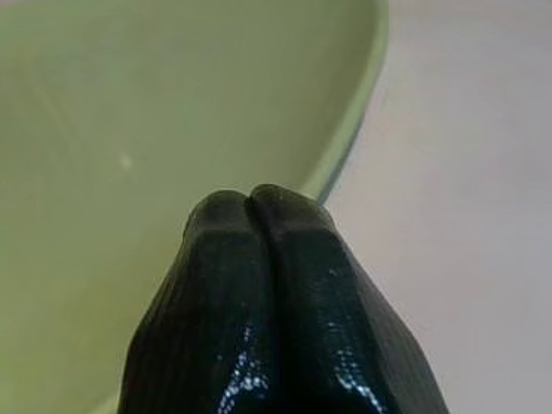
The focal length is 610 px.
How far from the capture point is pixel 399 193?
0.127m

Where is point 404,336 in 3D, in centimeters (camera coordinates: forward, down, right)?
(7.6, 1.5, 1.5)

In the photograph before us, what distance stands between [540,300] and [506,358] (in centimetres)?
1.2

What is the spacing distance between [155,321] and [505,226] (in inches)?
2.88

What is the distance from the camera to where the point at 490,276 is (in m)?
0.109

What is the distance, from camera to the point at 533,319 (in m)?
0.101

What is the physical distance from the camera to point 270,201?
0.095 meters

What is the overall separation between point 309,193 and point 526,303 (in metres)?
0.044

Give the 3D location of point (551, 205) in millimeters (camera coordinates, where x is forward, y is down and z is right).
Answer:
(116, 0, 50)

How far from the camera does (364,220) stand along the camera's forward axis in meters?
0.125

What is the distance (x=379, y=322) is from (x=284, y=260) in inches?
0.51

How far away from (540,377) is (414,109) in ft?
0.227

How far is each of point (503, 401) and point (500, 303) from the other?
0.058 feet

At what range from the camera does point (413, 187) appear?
12.8cm

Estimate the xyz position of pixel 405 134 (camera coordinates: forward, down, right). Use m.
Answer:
(0.139, -0.017, 0.029)

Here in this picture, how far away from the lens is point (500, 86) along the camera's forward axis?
0.463 ft

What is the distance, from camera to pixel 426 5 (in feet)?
0.561

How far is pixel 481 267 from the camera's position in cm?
11.0
